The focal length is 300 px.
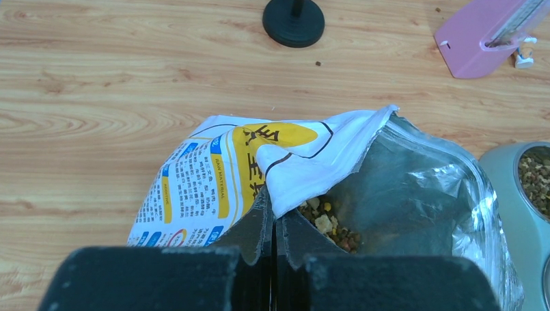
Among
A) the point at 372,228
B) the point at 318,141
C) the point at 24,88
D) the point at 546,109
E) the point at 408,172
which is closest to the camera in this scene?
the point at 318,141

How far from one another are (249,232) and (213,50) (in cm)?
44.6

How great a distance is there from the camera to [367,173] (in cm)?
22.1

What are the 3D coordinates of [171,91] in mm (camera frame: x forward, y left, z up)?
(445, 156, 95)

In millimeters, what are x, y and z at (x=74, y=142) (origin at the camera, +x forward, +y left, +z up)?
(398, 272, 18)

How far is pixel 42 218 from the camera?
0.360 meters

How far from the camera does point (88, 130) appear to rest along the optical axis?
407 millimetres

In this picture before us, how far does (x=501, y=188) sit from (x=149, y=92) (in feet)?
1.765

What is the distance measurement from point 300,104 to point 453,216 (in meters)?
0.303

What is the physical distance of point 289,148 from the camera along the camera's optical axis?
15.3 centimetres

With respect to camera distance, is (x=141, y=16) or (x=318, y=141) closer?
(x=318, y=141)

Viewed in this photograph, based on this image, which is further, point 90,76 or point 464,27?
point 464,27

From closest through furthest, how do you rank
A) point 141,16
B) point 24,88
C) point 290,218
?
point 290,218
point 24,88
point 141,16

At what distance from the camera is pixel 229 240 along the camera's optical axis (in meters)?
0.085

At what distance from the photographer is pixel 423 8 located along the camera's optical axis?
23.02 inches

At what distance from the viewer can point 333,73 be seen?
0.498m

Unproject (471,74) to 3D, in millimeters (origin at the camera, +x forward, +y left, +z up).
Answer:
(528, -356, 146)

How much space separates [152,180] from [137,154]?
0.141 ft

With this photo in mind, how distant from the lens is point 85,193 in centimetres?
37.8

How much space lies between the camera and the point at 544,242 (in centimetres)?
38.0

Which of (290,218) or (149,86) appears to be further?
(149,86)

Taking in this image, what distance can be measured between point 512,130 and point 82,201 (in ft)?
2.229

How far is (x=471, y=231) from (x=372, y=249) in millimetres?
106
